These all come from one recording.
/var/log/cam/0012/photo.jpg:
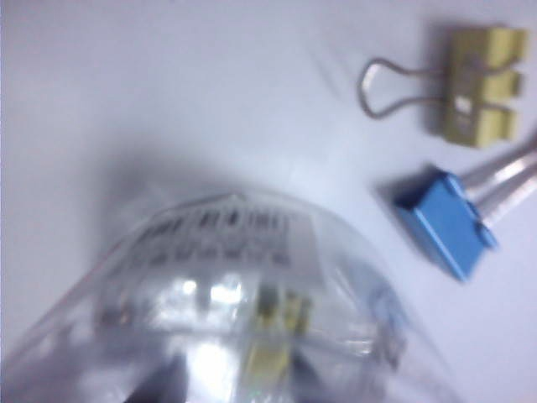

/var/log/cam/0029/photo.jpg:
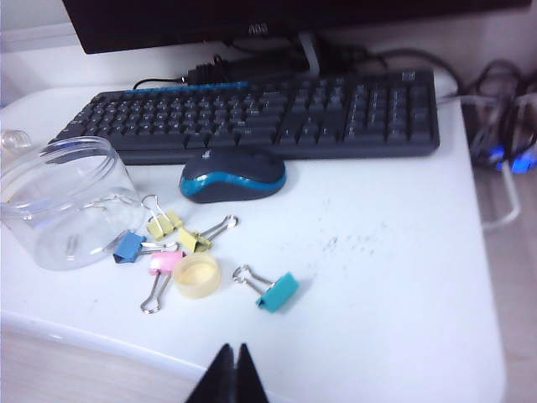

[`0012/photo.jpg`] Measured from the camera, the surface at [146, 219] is 10.6 centimetres away.
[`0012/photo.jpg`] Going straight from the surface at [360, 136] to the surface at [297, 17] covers 3.2 centimetres.
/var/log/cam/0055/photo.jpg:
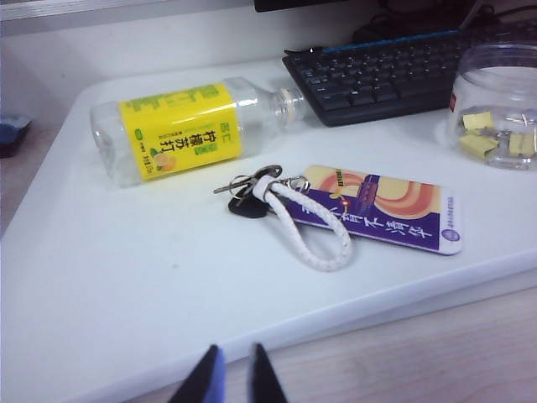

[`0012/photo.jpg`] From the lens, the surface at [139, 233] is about 10.6 centimetres away.
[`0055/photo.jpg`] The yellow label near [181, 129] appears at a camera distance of 29.1 centimetres.
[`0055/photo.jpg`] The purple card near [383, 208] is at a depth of 25.4 centimetres.
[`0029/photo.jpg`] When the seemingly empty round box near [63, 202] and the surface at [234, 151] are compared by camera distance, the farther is the surface at [234, 151].
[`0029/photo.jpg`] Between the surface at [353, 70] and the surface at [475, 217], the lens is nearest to the surface at [475, 217].
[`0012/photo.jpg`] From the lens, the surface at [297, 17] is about 8.8 centimetres away.
